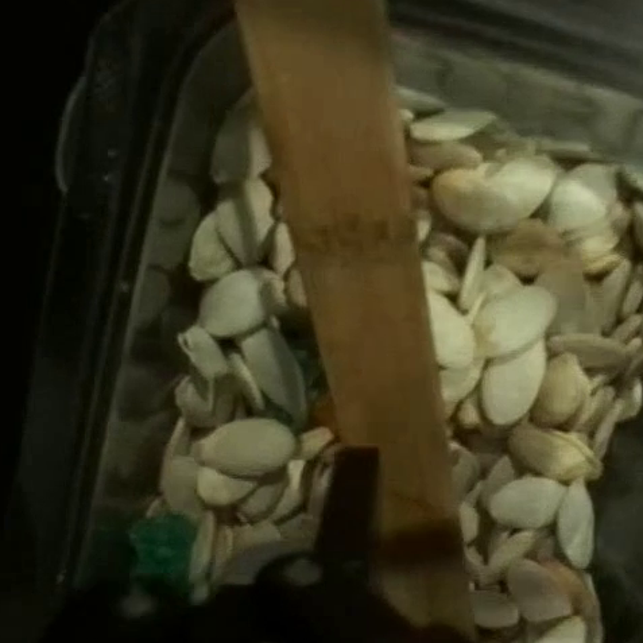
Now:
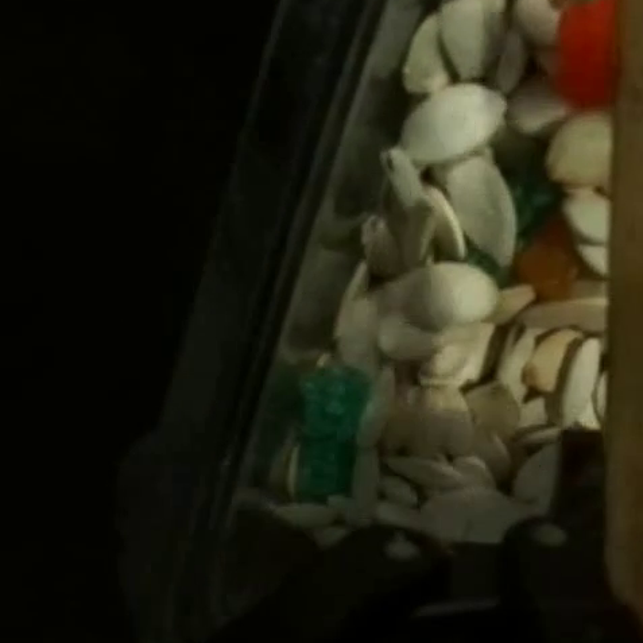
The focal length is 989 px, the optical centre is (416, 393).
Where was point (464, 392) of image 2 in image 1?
[278, 525]
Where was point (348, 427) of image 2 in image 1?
[178, 567]
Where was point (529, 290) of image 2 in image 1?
[326, 432]
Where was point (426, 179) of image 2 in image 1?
[227, 347]
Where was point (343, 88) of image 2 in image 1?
[117, 306]
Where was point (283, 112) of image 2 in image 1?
[68, 331]
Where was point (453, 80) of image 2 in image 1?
[236, 265]
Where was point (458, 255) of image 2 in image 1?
[258, 410]
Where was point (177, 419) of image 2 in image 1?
[6, 591]
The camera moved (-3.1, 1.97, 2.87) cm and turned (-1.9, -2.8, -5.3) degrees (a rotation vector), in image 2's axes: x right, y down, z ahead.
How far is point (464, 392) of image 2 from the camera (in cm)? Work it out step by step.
In image 1: (278, 525)
Lens distortion: small
Without the rotation = (278, 525) rotated by (1.9, 2.8, 5.3) degrees = (317, 480)
Disparity in x = 317 − 464 = -147 px
Pixels from centre = 317 − 416 = -99 px
Depth = (focal length × move right − pixels from centre × move ahead) / disparity = (989 × (-3.1) − (-99) × 2.87) / (-147) = (-3065.9 − (-284.13)) / (-147) = -2781.77 / (-147) = 18.9 cm
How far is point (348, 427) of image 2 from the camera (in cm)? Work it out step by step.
In image 1: (178, 567)
Lens distortion: small
Without the rotation = (178, 567) rotated by (1.9, 2.8, 5.3) degrees = (216, 512)
Disparity in x = 216 − 348 = -132 px
Pixels from centre = 216 − 416 = -200 px
Depth = (focal length × move right − pixels from centre × move ahead) / disparity = (989 × (-3.1) − (-200) × 2.87) / (-132) = (-3065.9 − (-574)) / (-132) = -2491.9 / (-132) = 18.9 cm
